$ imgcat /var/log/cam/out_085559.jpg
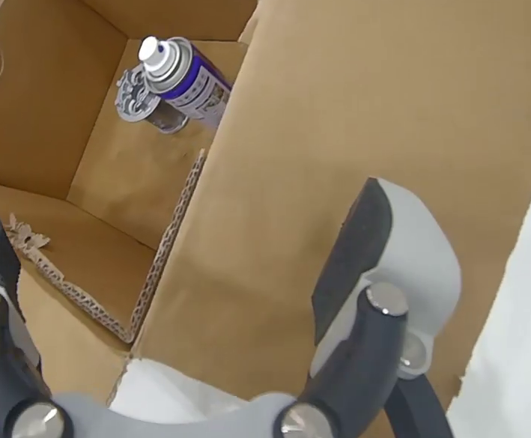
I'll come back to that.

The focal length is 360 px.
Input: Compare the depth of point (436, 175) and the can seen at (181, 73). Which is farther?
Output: The can seen at (181, 73) sits farther back.
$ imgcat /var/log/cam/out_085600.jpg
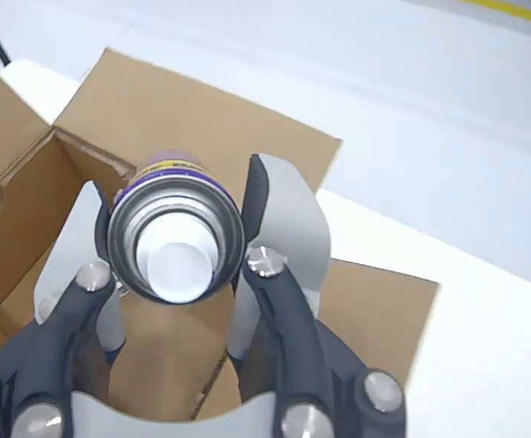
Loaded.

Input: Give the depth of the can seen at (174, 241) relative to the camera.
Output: The can seen at (174, 241) sits about 0.088 metres away.
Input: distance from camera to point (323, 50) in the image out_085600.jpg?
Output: Roughly 1.630 metres.
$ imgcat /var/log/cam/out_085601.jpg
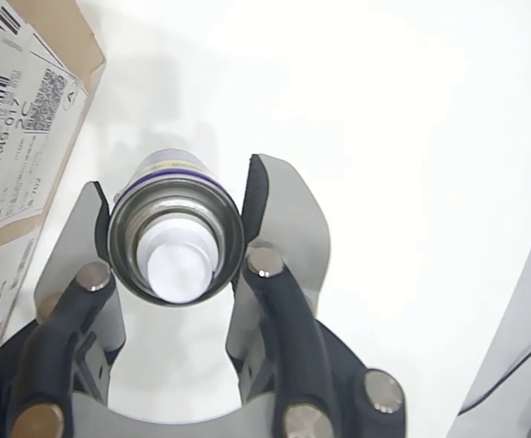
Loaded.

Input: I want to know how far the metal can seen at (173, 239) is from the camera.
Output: The camera is 0.089 metres from the metal can seen at (173, 239).
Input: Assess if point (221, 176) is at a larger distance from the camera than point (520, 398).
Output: no
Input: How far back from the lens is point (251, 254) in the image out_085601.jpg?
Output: 0.093 metres from the camera.
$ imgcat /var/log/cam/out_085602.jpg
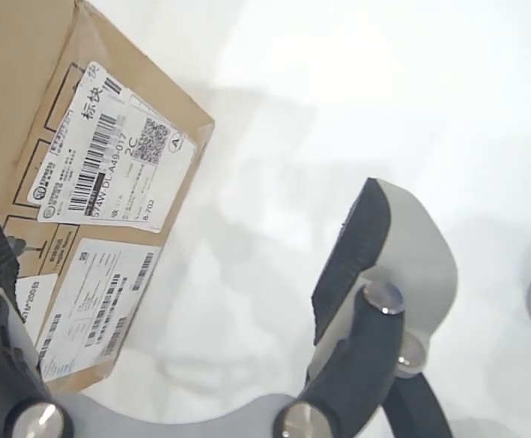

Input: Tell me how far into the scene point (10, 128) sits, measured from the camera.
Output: It's 0.123 metres away.
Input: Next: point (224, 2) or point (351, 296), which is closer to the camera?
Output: point (351, 296)
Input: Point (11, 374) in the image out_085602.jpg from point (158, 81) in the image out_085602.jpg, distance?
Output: 0.182 metres or so.
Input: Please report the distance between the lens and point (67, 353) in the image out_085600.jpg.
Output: Close to 0.070 metres.
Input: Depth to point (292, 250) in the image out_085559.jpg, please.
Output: Depth: 0.150 metres.
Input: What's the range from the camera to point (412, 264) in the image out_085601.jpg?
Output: 0.278 metres, roughly.
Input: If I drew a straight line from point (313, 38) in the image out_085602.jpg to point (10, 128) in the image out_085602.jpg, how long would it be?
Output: About 0.226 metres apart.
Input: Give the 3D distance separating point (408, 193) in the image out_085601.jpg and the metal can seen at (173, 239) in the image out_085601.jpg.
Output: About 0.215 metres apart.
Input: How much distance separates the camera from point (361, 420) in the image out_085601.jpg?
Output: Somewhere near 0.074 metres.
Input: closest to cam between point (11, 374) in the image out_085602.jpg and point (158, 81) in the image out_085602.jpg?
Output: Point (11, 374) in the image out_085602.jpg is closest.
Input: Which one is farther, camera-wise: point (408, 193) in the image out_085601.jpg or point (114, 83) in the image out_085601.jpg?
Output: Point (408, 193) in the image out_085601.jpg, by depth.
